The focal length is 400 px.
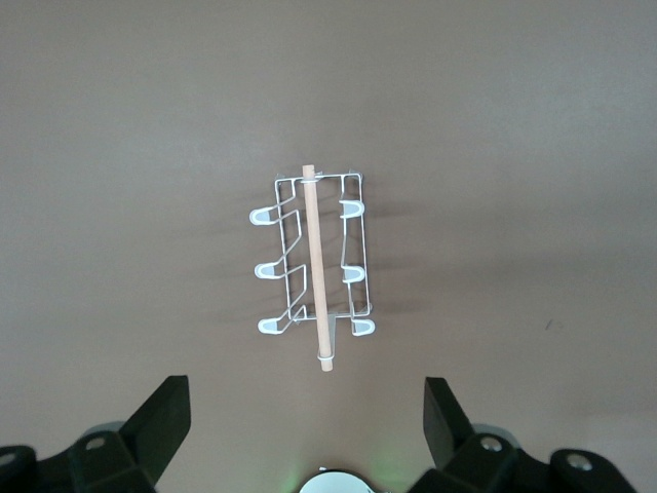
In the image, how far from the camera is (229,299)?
0.662 meters

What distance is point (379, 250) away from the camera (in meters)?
0.639

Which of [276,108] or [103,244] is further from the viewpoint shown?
[103,244]

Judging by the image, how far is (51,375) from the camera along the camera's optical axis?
0.699 metres

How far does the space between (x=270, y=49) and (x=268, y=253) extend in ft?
1.010

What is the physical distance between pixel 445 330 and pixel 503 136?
0.320 metres

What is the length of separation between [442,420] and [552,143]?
0.602 meters

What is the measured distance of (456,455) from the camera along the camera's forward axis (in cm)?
10.8

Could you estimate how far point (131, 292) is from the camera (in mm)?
665

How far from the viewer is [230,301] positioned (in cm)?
66.3

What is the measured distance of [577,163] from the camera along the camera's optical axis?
23.78 inches

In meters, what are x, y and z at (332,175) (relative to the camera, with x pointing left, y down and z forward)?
(-0.001, -0.117, 0.616)

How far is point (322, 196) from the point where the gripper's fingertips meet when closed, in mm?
483

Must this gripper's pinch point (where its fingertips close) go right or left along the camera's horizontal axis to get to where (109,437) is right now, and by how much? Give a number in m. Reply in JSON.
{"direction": "left", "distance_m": 0.050}

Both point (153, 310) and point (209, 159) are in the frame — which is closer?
point (209, 159)

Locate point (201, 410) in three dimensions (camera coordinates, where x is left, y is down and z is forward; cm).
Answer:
(23.1, 28.3, 70.3)

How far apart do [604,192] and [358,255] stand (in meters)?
0.392

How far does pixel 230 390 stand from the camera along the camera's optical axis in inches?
27.30

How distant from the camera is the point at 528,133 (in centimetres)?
59.8

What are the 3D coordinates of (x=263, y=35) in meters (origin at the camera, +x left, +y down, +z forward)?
(0.101, -0.318, 0.584)

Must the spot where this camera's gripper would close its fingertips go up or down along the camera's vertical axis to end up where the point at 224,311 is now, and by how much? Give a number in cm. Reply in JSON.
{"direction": "down", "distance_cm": 4.0}

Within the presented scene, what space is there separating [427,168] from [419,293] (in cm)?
19.9

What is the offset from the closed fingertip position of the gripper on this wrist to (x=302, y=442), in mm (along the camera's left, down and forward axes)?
(42, 279, 543)

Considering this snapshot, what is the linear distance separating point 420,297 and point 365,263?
0.106 metres

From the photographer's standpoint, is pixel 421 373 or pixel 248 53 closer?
pixel 248 53
